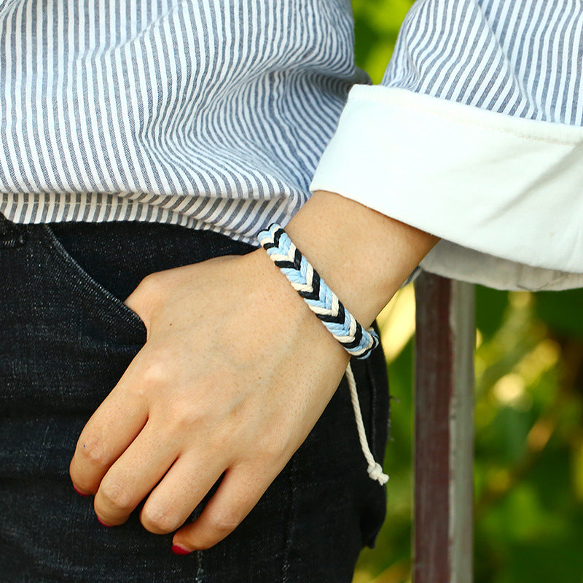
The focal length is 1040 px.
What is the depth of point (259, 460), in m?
0.403
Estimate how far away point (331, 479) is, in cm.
45.7
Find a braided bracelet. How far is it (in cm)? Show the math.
Pixel: (317, 293)
Edge pixels: (264, 230), (368, 354)
Size in the image = √((368 − 264)² + (354 − 230)²) = 162 px
Actual size ≈ 6.3 cm
Depth = focal length × actual size / size in the image = 1040 × 6.3 / 162 = 40.4 cm
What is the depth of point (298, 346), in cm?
40.8
